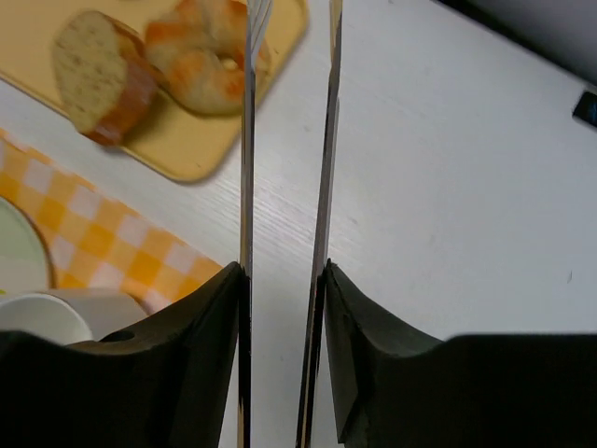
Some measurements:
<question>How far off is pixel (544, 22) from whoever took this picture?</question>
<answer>331 mm</answer>
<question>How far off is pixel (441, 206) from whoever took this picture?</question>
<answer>340 mm</answer>
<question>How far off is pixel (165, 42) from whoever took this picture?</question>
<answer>303 mm</answer>
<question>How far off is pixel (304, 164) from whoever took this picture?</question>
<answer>345 mm</answer>
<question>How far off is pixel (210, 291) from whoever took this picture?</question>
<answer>108 mm</answer>
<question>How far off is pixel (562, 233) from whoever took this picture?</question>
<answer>337 mm</answer>
